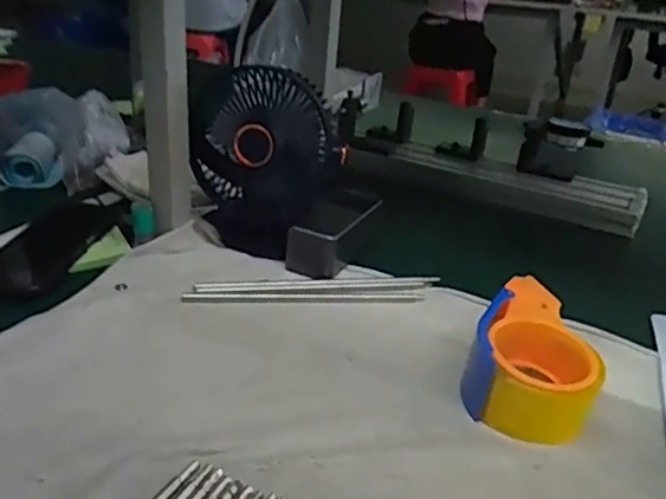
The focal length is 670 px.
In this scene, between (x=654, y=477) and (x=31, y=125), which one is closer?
(x=654, y=477)

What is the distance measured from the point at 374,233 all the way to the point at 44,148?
0.494 meters

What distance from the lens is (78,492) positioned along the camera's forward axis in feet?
1.363

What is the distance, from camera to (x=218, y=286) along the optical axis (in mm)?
649

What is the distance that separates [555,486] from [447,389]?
10.7 cm

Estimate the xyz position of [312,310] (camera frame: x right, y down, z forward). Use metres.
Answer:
(-0.019, 0.057, 0.625)

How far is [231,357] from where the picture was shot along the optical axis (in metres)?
0.548

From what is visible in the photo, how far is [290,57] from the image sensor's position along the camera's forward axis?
2.817 feet

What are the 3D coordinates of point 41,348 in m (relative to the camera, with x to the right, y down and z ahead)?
(-0.232, 0.079, 0.525)

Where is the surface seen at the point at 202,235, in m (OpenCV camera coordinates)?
(-0.141, -0.015, 0.723)

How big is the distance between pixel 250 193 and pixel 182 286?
0.142 m

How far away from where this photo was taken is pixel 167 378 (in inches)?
20.13

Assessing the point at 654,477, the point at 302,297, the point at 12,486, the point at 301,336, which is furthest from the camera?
the point at 302,297

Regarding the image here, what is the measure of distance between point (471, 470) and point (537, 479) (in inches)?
1.70

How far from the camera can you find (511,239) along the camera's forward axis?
2.819ft

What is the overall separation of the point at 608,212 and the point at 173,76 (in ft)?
1.760

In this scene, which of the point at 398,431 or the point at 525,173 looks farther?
the point at 525,173

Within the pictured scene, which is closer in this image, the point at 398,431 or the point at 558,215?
the point at 398,431

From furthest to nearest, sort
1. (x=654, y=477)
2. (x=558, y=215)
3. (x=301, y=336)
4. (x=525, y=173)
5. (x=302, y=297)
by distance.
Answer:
(x=525, y=173) > (x=558, y=215) > (x=302, y=297) > (x=301, y=336) > (x=654, y=477)

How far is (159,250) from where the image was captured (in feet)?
2.246

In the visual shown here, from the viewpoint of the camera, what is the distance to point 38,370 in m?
0.502

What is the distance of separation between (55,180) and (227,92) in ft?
1.066

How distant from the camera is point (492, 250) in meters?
0.867
